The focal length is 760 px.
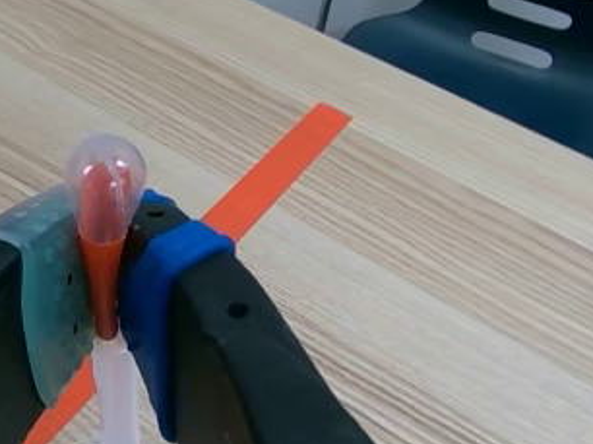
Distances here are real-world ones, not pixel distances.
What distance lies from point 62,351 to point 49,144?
0.253 m

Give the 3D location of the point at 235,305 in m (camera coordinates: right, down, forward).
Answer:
(-0.007, 0.010, 0.090)

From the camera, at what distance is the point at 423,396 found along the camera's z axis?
300mm

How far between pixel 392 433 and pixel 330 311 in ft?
0.183

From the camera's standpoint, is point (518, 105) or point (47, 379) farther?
point (518, 105)

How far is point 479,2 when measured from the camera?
103.8 cm

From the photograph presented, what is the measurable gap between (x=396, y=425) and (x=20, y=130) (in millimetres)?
211

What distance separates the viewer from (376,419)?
28.7 cm

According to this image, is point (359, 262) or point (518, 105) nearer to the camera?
point (359, 262)

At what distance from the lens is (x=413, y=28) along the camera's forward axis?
3.552 feet

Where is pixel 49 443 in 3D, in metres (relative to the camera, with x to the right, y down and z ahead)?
(-0.082, 0.074, 0.246)

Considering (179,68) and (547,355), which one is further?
(179,68)

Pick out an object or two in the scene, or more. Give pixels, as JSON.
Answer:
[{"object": "thin clear plastic dropper", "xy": [111, 402]}]

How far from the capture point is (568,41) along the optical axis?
1.059 metres

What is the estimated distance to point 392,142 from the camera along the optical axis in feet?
1.327

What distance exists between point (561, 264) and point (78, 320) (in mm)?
300

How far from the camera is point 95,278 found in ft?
0.367

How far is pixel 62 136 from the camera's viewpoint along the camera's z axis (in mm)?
349
